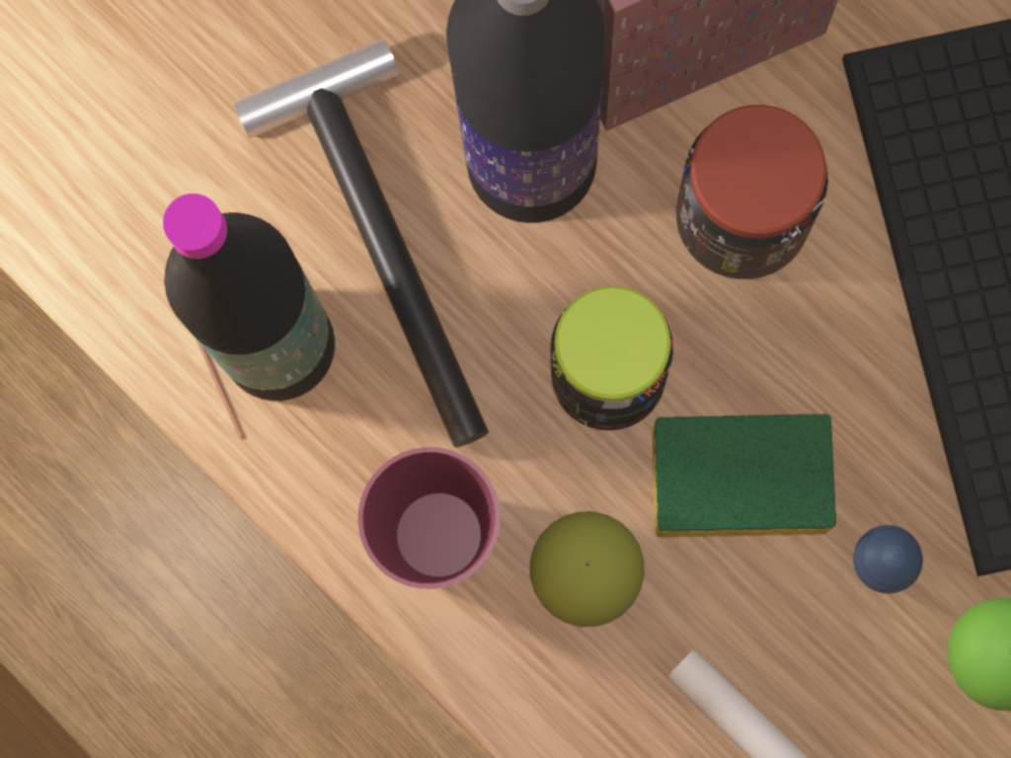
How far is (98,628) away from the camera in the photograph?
1.942 m

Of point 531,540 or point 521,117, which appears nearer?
point 521,117

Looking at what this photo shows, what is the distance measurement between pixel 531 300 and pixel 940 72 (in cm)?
31.3

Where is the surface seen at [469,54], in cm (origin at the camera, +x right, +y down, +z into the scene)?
(-2.0, -17.7, 103.5)

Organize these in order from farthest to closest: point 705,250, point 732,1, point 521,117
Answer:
point 705,250 > point 732,1 > point 521,117

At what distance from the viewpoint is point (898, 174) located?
1.254m

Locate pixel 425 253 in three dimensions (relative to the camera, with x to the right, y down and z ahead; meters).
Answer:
(-0.054, -0.084, 1.271)

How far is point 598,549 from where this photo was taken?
1.164 m

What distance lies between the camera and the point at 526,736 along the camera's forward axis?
120.8 centimetres

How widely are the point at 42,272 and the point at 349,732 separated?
2.571 feet

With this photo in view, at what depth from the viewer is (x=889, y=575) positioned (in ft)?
3.877

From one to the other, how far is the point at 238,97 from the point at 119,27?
9.8 centimetres

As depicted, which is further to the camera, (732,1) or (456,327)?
(456,327)

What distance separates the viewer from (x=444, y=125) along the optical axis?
50.69 inches

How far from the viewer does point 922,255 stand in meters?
1.243

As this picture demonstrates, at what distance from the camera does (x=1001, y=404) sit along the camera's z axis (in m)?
1.226

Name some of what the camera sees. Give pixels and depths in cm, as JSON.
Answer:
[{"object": "jar", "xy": [750, 191], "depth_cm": 115.9}, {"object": "ball", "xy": [888, 559], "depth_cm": 118.0}]

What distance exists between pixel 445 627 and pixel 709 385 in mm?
233
